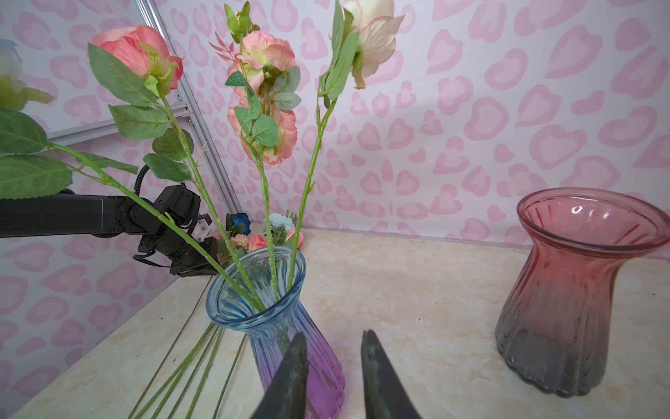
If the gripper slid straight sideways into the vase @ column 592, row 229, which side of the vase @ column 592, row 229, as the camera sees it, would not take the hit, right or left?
right
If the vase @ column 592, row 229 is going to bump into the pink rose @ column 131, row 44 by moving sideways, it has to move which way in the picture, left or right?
left
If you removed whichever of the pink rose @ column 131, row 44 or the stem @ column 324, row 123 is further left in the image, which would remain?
the stem
